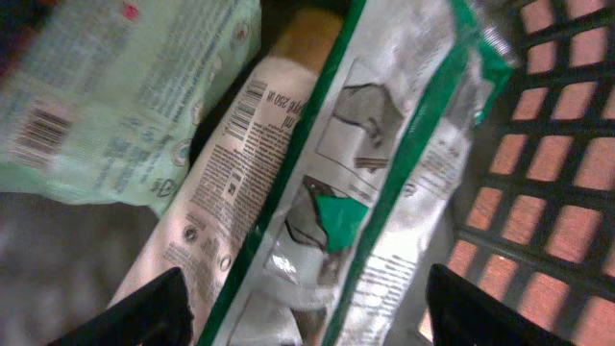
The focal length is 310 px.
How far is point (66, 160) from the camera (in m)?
0.114
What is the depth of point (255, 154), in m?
0.125
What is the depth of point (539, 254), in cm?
15.4
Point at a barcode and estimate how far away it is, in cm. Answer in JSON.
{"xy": [242, 114], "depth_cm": 13.3}
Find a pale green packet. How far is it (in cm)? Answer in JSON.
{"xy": [131, 65], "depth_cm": 11.9}
